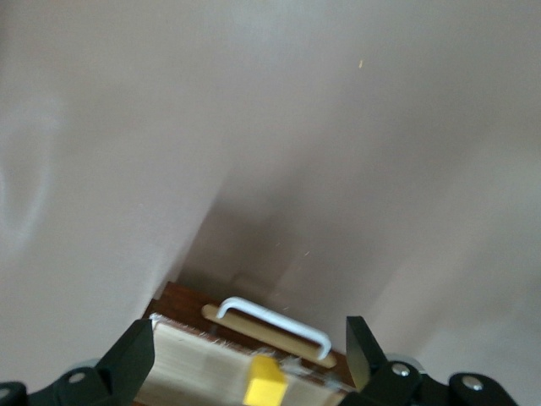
Give the depth of the block @ (x=263, y=385) relative to the camera. Give it in cm. Format: JSON
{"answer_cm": 45.0}
How far is the drawer @ (x=194, y=364) from me, looking through this camera in cm? Format: JSON
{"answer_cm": 49.8}
Based on this photo, what's the distance between the handle @ (x=275, y=320) and the block @ (x=263, y=385) in cm? Format: JSON
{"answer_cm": 9.3}
Depth estimate for the handle @ (x=275, y=320), please. Give it in cm. Format: JSON
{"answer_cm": 45.0}
For this image, determine the depth of the spot at pixel (x=243, y=166). Give it in cm. Format: JSON
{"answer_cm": 51.9}
Estimate depth: the spot at pixel (x=196, y=192). Give it in cm. Format: JSON
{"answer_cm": 53.1}
What is the distance between the spot at pixel (x=243, y=166) and the spot at pixel (x=254, y=92), measured point to point in cm? Format: JSON
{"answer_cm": 11.2}
